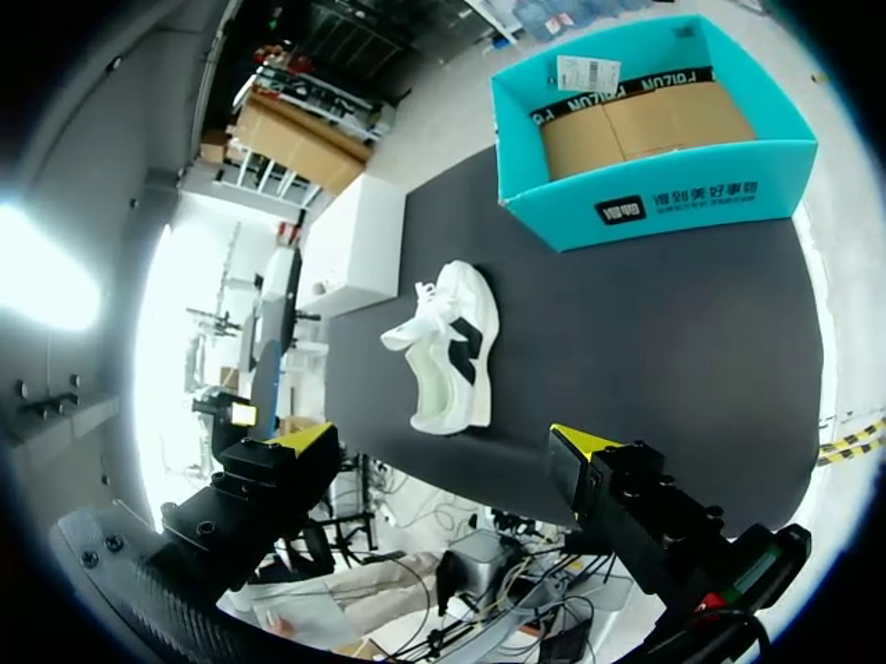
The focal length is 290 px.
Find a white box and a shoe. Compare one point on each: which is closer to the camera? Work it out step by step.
White box: pixel (352, 245), depth ≈ 61.3 cm
Shoe: pixel (447, 339), depth ≈ 43.3 cm
Depths: 43.3 < 61.3
Closer to the camera: shoe
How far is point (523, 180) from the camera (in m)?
0.352
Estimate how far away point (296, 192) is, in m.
4.572
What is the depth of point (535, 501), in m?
0.369
